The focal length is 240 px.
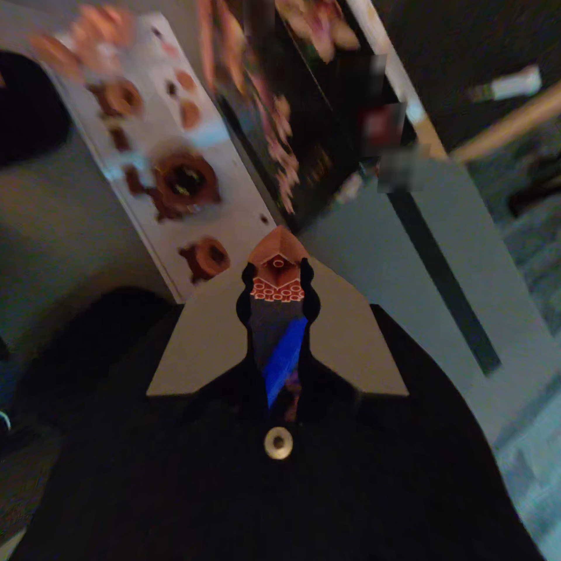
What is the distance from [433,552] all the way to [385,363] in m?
0.038

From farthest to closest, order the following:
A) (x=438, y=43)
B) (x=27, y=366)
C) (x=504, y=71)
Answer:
(x=27, y=366) → (x=438, y=43) → (x=504, y=71)

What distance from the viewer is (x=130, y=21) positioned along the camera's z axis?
31.5cm

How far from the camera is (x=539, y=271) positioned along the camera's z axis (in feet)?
4.618

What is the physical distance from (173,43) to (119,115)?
14.1 centimetres

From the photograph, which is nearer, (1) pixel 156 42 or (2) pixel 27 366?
(2) pixel 27 366

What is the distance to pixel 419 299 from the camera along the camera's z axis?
40.6 centimetres

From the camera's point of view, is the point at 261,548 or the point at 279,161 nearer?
the point at 261,548

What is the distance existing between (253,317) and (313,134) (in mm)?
234

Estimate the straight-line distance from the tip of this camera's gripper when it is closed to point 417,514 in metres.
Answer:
0.117

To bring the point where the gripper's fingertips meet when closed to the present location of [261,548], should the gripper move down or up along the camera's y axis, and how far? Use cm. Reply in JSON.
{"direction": "down", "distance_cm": 5.3}

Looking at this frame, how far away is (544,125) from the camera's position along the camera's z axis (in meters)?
1.517

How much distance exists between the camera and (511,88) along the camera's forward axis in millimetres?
181

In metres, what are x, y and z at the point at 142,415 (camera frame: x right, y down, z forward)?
(-0.034, 0.033, 0.058)

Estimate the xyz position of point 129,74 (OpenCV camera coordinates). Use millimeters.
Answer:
(-209, -286, 326)

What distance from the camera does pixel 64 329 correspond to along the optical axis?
269 millimetres

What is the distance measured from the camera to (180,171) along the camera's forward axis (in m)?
0.308

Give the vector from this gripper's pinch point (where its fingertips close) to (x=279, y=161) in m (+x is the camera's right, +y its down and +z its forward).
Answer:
(0.000, -0.133, 0.140)

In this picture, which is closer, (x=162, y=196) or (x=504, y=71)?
(x=504, y=71)

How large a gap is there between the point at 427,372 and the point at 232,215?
0.322 m

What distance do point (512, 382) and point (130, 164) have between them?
0.728m

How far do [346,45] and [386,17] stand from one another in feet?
0.288

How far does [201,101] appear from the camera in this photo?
1.120 feet

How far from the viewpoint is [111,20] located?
30.2 cm

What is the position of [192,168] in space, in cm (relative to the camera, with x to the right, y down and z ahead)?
(-11.7, -14.8, 31.1)

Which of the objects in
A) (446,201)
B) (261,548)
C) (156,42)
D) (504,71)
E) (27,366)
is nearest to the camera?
(261,548)

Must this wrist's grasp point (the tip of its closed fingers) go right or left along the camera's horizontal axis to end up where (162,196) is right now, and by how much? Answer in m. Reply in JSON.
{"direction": "left", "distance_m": 0.160}
